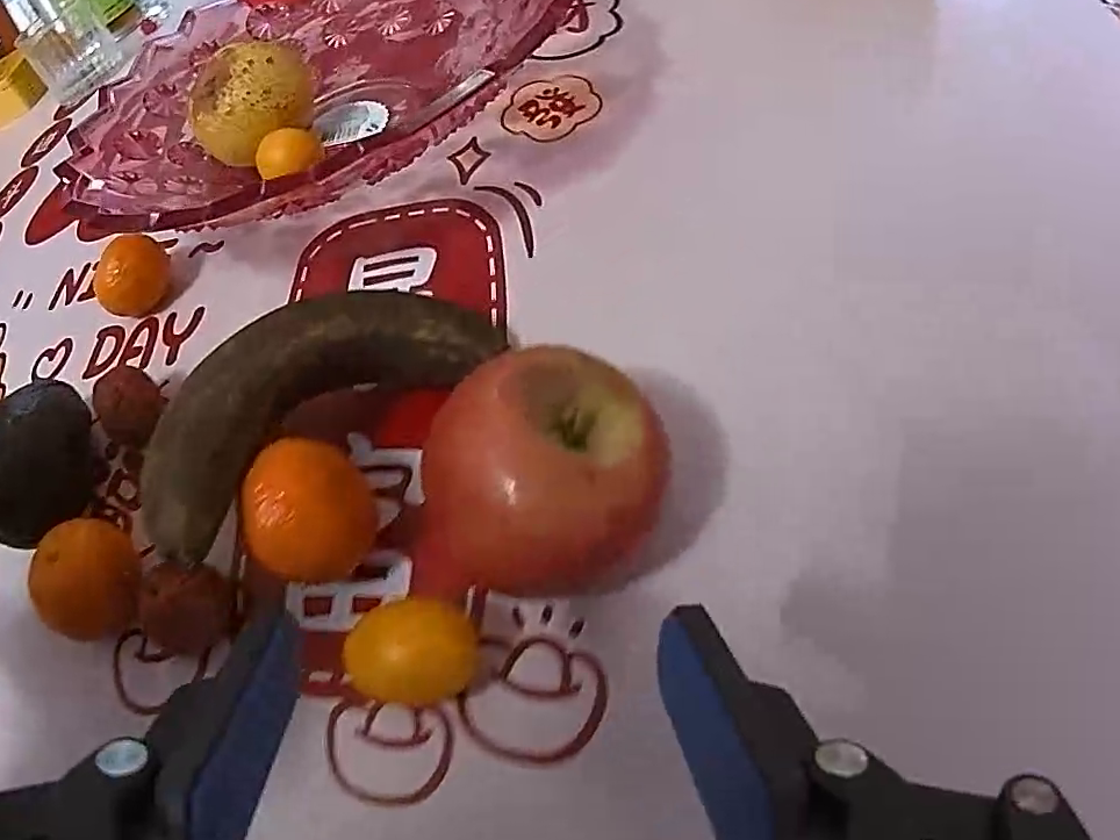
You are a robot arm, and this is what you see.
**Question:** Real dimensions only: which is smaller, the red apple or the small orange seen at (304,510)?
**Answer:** small orange

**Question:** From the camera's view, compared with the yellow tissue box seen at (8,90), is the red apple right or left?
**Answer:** right

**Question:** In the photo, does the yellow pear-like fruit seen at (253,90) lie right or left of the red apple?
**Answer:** left

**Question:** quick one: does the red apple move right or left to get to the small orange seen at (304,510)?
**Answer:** left

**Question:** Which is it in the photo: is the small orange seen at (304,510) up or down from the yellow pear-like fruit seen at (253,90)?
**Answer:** down

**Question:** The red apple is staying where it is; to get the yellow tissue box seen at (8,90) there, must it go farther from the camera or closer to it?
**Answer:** closer

